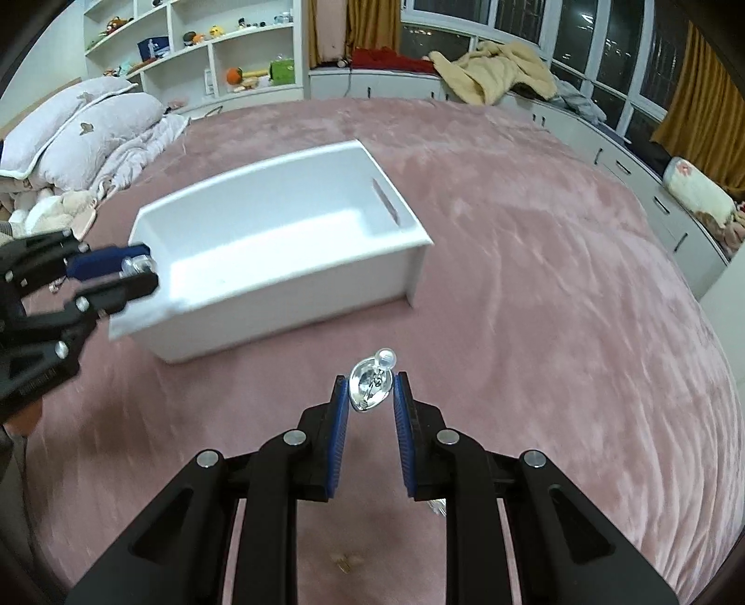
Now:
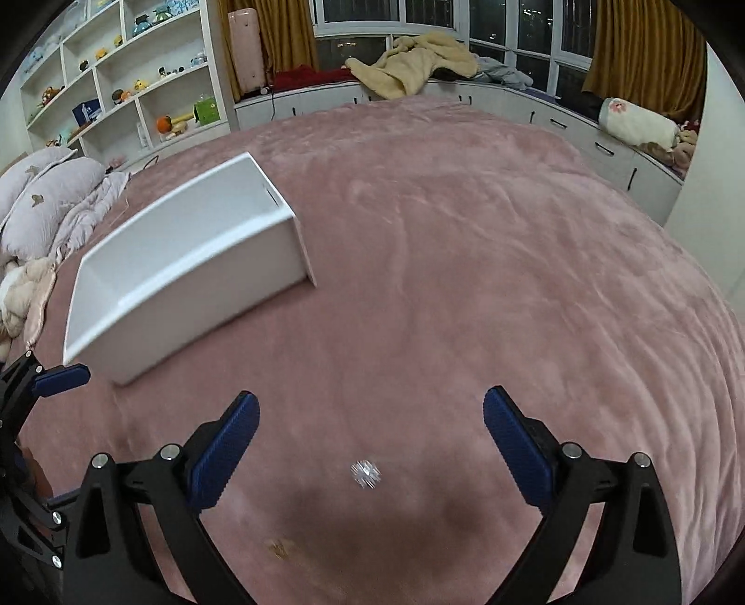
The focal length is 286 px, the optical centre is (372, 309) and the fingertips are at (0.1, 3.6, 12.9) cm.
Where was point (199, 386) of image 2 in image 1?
[275, 391]
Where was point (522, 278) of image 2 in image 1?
[590, 340]
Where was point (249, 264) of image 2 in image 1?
[362, 274]
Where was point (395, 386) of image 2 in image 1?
[481, 426]
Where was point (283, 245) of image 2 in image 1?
[402, 263]
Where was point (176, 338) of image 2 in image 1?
[253, 331]
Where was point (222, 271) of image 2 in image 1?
[334, 277]
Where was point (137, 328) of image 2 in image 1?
[214, 316]
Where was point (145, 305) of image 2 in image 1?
[236, 295]
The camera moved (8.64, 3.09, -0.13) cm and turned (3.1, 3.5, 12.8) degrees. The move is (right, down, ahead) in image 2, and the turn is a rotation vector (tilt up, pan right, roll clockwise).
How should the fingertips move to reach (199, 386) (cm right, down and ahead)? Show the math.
Match in image 1: (275, 391)
Lens distortion: too large to triangulate
Estimated depth ≈ 23.9 cm
Right of the camera ≈ -17.2 cm
Down from the camera ≈ 7.7 cm
Offset = (right, down, depth) − fingertips = (-17.2, 7.7, 23.9) − (0.1, 3.6, 12.9) = (-17.3, 4.1, 11.0) cm
Between the fingers? no
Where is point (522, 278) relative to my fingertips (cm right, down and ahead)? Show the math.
Match in image 1: (590, 340)
Lens distortion: too large to triangulate
Estimated depth ≈ 29.4 cm
Right of the camera ≈ 17.1 cm
Down from the camera ≈ -3.5 cm
Offset = (right, down, depth) − fingertips = (17.1, -3.5, 29.4) − (0.1, 3.6, 12.9) = (17.0, -7.1, 16.5) cm
Between the fingers? no
